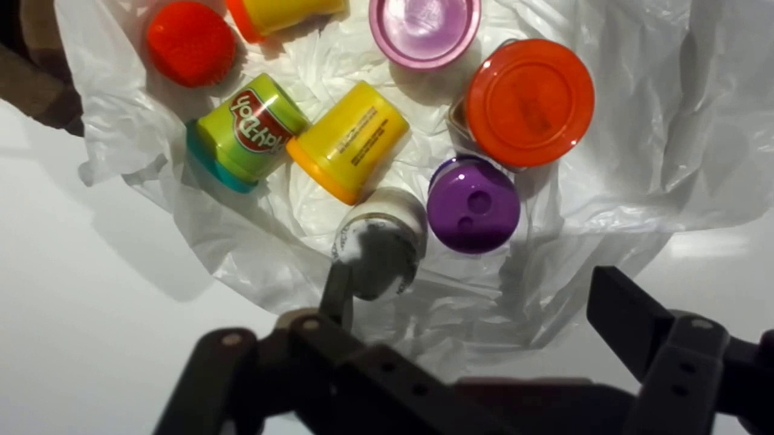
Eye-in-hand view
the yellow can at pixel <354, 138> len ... 56 millimeters
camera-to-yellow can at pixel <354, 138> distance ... 231 millimeters
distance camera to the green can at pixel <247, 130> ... 237 millimeters
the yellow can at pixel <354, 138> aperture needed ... 40 millimeters
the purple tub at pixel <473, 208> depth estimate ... 217 millimeters
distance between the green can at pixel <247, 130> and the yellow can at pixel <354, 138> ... 58 millimeters
